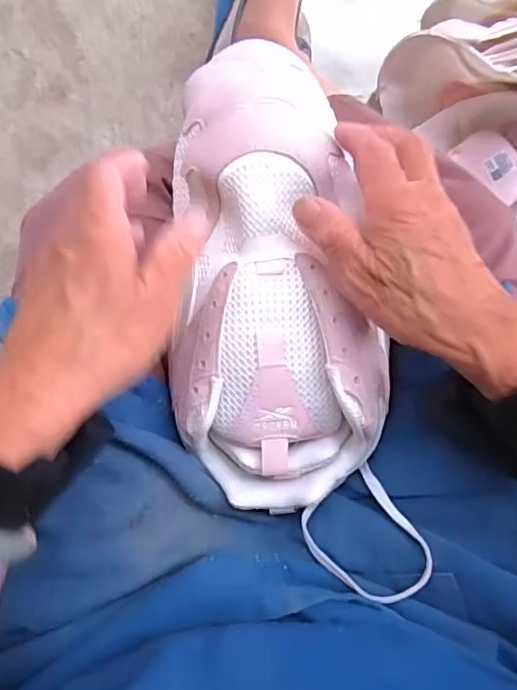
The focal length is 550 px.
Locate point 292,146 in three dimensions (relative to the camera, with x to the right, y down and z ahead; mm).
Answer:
(19, -110, 305)

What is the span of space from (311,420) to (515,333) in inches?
4.73

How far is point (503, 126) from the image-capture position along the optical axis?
597 millimetres

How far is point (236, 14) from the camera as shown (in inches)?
23.74

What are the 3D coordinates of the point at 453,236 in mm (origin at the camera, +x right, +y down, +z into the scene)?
(96, -53, 271)

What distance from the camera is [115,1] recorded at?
29.69 inches

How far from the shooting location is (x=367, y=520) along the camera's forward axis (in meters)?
0.356

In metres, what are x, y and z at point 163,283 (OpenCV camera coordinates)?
(-0.043, -0.028, 0.252)

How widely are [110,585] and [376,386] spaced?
0.194 metres

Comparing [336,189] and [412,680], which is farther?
[336,189]

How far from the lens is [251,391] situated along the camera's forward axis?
12.25 inches

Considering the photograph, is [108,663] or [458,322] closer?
[458,322]

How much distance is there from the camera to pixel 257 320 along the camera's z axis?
308mm

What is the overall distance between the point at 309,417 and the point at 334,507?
0.275ft

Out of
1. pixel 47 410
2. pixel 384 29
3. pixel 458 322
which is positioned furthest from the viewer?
pixel 384 29

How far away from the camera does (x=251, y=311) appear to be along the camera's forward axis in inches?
12.19

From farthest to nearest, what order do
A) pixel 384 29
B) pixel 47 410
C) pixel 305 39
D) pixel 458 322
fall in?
pixel 384 29 → pixel 305 39 → pixel 458 322 → pixel 47 410

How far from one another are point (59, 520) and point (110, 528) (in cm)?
2.9

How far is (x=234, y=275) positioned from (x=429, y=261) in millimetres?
109

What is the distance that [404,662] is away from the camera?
0.285m

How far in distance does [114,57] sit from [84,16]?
0.070m

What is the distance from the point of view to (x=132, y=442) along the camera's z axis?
0.326 meters
